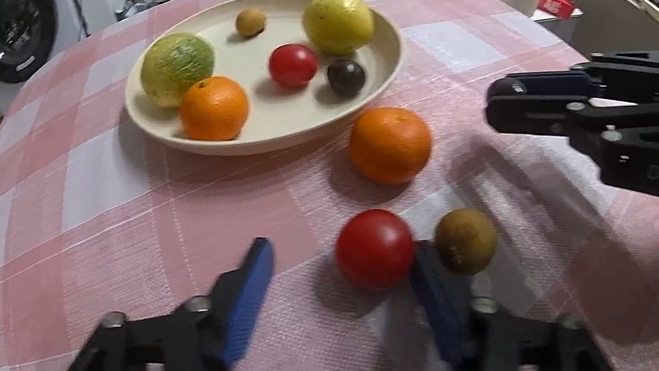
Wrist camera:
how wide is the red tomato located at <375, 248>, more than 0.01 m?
Yes.
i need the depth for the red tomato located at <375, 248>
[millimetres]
About 104 mm.
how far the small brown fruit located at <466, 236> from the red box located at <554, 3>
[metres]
About 0.808 m.
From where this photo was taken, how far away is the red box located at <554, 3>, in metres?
About 0.560 m.
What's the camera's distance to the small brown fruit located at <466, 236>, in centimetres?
About 10.8 cm.
